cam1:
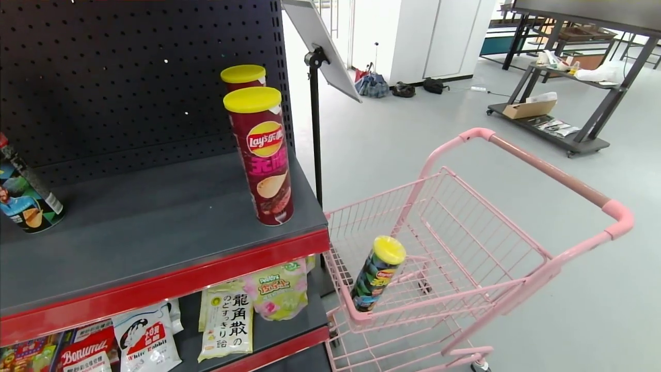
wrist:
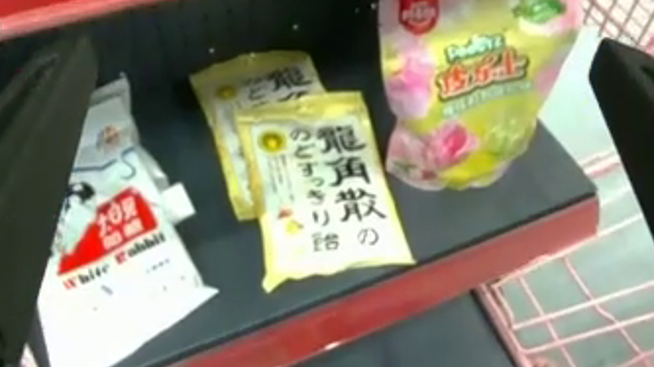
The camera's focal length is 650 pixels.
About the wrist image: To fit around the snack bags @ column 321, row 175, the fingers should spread 123 millimetres.
